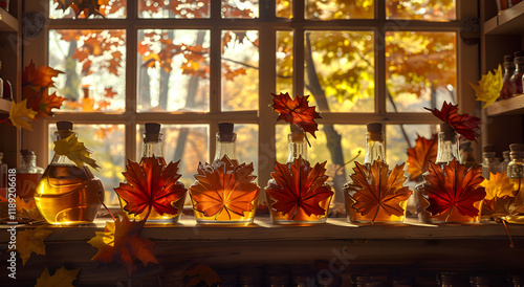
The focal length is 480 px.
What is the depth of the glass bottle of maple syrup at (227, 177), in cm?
95.3
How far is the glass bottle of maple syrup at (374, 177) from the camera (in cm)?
102.1
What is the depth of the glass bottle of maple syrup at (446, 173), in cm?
103.3
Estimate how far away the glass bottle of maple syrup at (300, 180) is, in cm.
100.4
